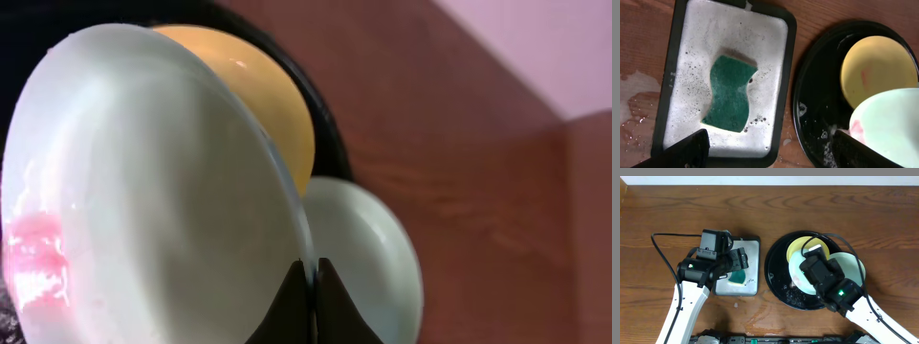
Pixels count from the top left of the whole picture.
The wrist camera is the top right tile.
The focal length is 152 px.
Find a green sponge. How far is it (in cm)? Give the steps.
Location: (729, 93)
Edge pixels: (722, 128), (735, 59)
Span in pixels = √((735 − 722)² + (128 − 59)²) = 70 px
True span ≈ 11.5 cm
Distance = focal length × true span / span in pixels = 152 × 11.5 / 70 = 25.0 cm
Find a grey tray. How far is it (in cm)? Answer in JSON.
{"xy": [774, 42], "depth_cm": 28.1}
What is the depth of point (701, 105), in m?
0.25
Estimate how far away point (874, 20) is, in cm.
35.9
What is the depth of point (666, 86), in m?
0.23
